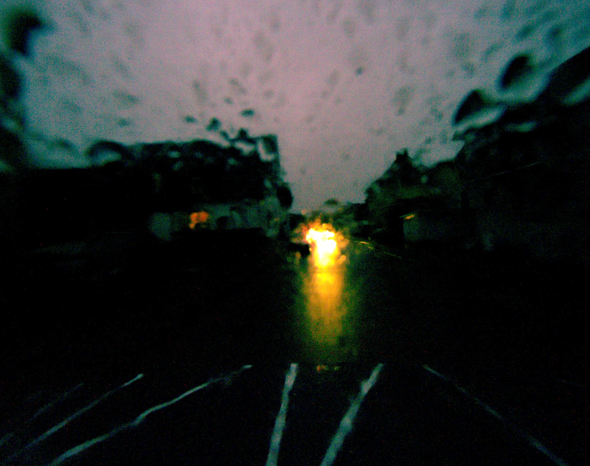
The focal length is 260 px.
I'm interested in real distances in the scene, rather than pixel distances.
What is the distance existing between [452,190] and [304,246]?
1093 centimetres

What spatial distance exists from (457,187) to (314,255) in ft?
34.7

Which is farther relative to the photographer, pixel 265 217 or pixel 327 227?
pixel 327 227

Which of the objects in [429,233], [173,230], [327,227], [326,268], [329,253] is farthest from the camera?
[327,227]

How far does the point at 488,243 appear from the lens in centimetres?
1278

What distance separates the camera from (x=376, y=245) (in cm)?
2500

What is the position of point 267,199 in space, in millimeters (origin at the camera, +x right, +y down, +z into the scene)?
(-2245, -2717, 20907)

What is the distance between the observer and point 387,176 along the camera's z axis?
115 feet

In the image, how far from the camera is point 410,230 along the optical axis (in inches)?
671

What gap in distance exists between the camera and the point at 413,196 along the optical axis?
3418 centimetres

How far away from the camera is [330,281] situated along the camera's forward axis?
8.73m

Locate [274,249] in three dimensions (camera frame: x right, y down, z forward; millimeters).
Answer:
(-1772, 1476, 22366)

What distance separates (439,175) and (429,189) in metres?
2.29

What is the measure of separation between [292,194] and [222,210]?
93.6ft

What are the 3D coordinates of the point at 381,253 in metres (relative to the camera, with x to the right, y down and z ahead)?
(6.10, 1.49, 18.16)

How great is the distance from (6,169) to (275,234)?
64.3 ft

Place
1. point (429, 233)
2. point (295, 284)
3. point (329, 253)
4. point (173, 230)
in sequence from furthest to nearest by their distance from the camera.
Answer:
point (329, 253)
point (173, 230)
point (429, 233)
point (295, 284)

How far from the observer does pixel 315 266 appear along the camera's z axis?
12469mm

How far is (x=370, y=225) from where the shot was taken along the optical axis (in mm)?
43243

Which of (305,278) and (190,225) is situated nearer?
(305,278)

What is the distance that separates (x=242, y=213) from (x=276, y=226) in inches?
322

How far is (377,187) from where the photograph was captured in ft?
117
